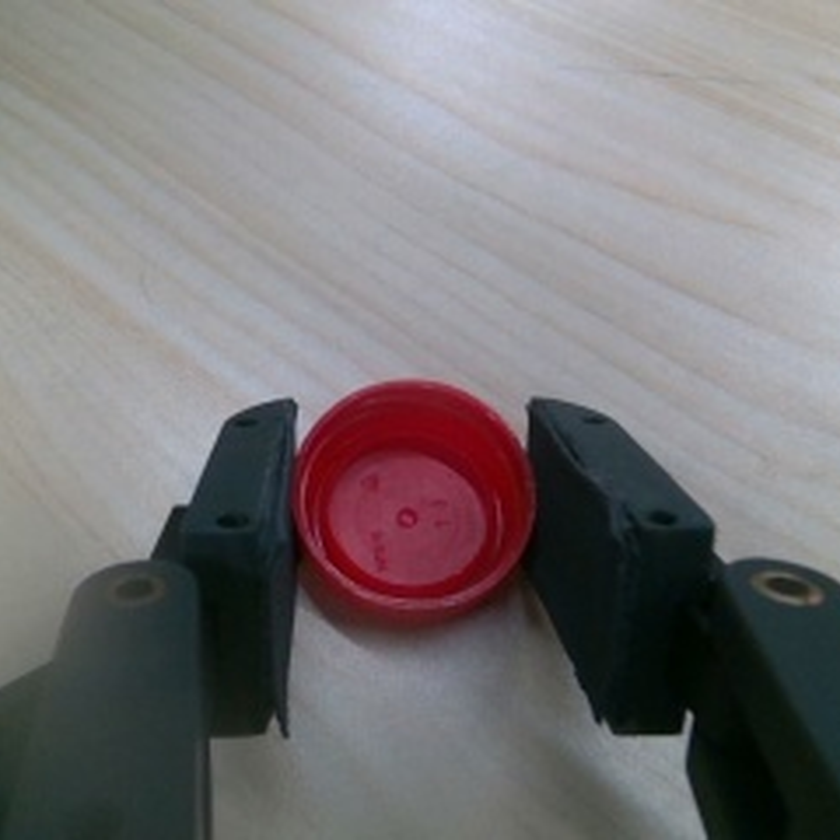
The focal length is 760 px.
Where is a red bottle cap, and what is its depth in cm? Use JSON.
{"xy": [411, 498], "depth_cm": 9.5}
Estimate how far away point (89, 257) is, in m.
0.14
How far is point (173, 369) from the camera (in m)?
0.13
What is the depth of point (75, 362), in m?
0.13
